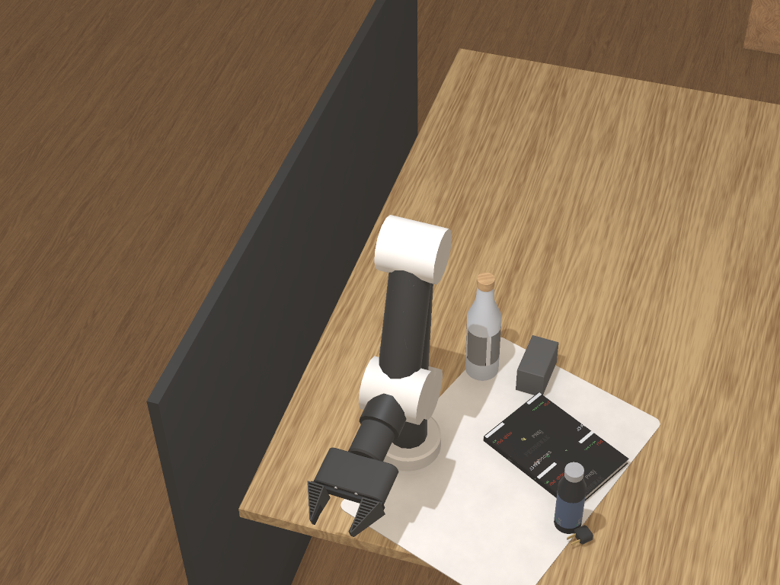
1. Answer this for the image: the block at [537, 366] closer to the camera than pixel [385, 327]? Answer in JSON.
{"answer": false}
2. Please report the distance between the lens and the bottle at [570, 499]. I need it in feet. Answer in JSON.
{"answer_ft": 7}
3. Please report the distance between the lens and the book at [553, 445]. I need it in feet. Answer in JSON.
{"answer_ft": 8}
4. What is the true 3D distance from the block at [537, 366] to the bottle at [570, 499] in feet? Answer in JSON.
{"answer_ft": 1}
